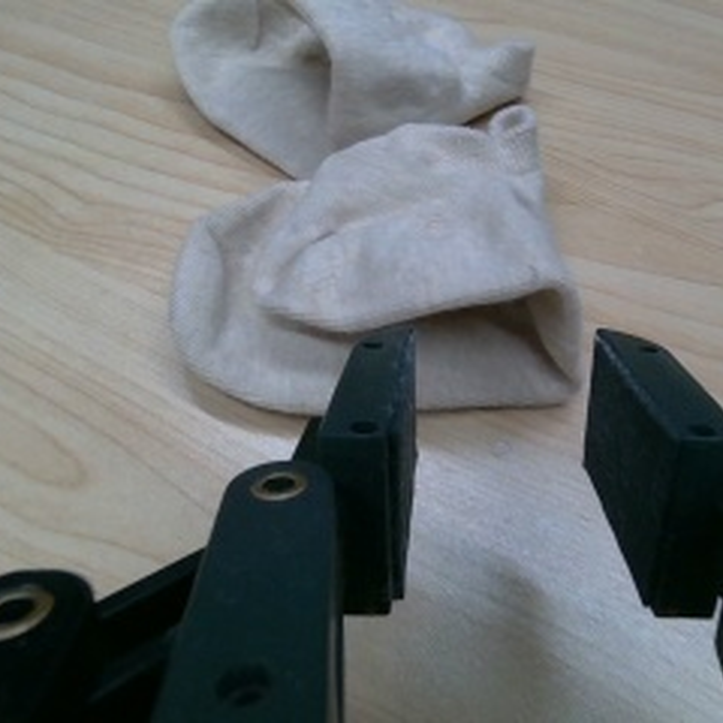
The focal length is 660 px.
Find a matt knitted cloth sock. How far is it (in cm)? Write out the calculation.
Pixel: (405, 239)
Opposite edges: (174, 316), (554, 251)
Size in pixels = sqrt((554 - 174)**2 + (316 - 251)**2) = 386 px
Physical size ~ 8.5 cm
Distance from the camera = focal length * physical size / size in pixels = 660 * 8.5 / 386 = 14.5 cm
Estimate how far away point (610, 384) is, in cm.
9.2
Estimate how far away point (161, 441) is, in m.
0.137
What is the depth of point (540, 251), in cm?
13.5
